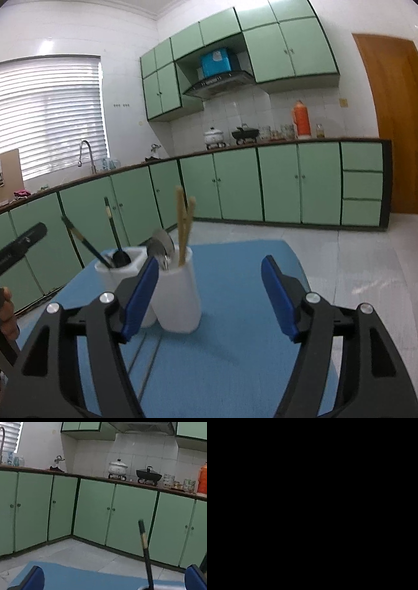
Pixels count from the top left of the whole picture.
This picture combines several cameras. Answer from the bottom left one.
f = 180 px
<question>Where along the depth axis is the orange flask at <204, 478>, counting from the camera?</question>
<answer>~5.1 feet</answer>
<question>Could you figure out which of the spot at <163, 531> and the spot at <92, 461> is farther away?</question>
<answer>the spot at <92, 461></answer>
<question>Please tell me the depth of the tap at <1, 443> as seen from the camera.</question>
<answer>~5.3 feet</answer>
